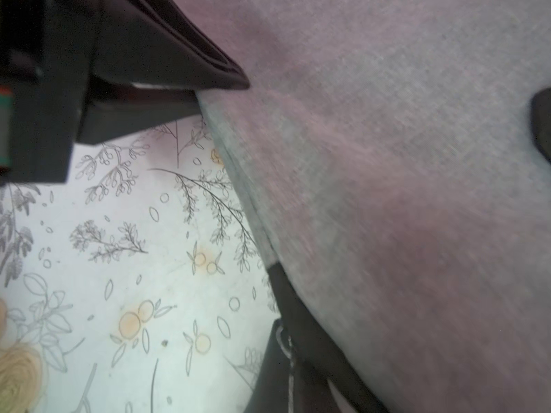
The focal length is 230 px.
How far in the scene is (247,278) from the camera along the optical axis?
0.13m

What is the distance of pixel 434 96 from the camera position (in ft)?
0.34

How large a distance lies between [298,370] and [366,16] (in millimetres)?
157

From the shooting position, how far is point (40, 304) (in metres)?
0.14

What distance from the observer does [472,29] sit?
0.11 meters

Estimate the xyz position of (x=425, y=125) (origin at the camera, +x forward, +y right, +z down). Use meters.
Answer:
(0.100, 0.068, -0.034)

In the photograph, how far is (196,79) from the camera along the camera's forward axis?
95 millimetres

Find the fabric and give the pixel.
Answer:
[409, 215]

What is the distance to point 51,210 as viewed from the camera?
0.17 metres

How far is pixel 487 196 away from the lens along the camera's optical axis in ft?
0.29

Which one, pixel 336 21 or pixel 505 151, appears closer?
pixel 505 151

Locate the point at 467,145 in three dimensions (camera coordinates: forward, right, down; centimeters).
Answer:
(9.5, 8.4, -2.5)

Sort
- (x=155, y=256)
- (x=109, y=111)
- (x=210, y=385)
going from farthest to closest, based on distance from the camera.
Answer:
(x=155, y=256)
(x=210, y=385)
(x=109, y=111)

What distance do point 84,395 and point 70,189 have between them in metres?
0.12

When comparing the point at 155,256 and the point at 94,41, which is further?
the point at 155,256

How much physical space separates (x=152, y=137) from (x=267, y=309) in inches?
5.56

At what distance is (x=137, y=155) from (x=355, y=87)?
15.2 cm

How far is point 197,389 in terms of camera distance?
0.11 meters
